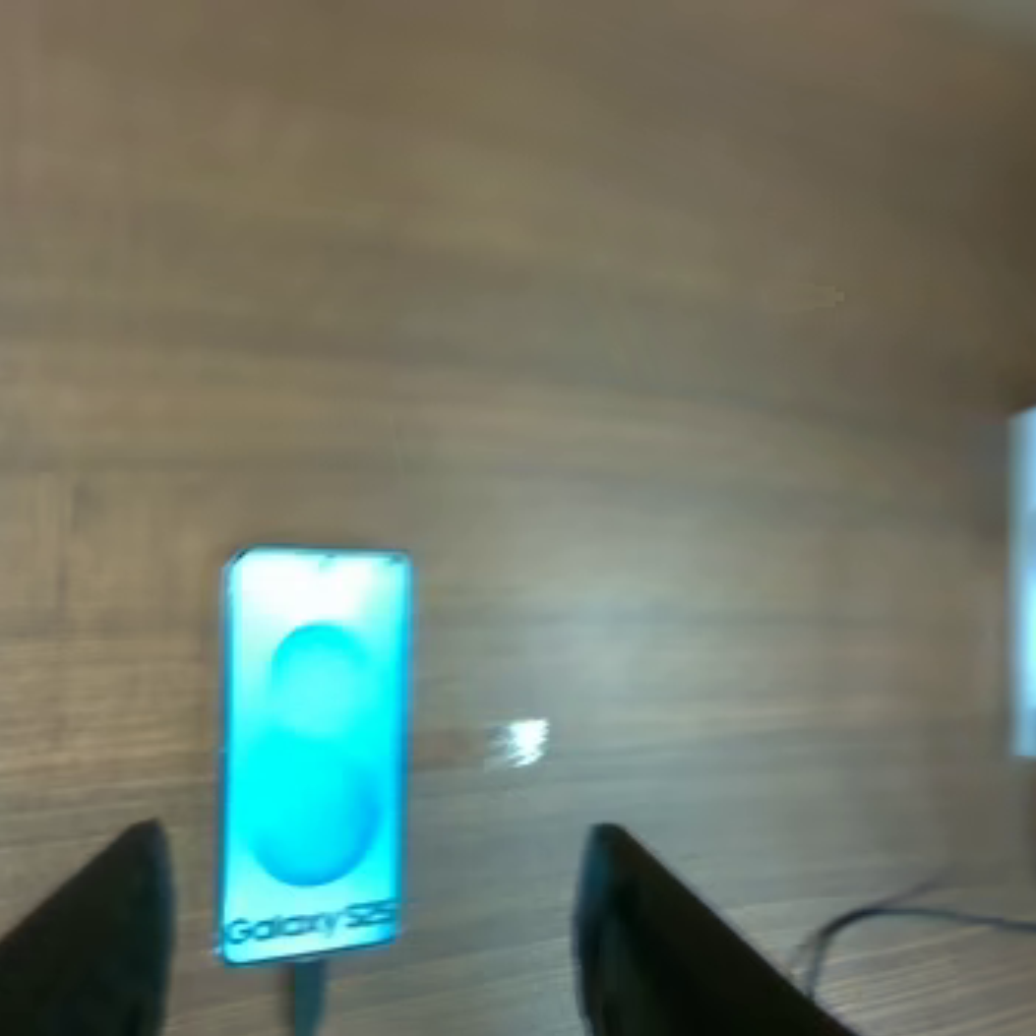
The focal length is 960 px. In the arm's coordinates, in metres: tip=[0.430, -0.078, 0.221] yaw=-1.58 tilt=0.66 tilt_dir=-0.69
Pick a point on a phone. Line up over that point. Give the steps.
Phone: at (320, 603)
Where the gripper would land: (64, 659)
Offset right in the picture ≈ 0.088 m
Offset up in the picture ≈ 0.018 m
Picture right, in the arm's axes = (cos(yaw), sin(yaw)) = (cos(-1.58), sin(-1.58)) = (-0.009, -1.000)
Picture up, in the arm's axes = (-sin(yaw), cos(yaw)) = (1.000, -0.009)
Move = offset right * picture right + offset up * picture up = 0.088 * (-0.009, -1.000) + 0.018 * (1.000, -0.009) = (0.017, -0.088) m
Goal = tip + move = (0.430, -0.078) + (0.017, -0.088) = (0.447, -0.166) m
Length of the move = sqrt(0.017^2 + (-0.088)^2) = 0.090 m
Lined up already (within 0.02 m)? 0.090 >= 0.02, so no
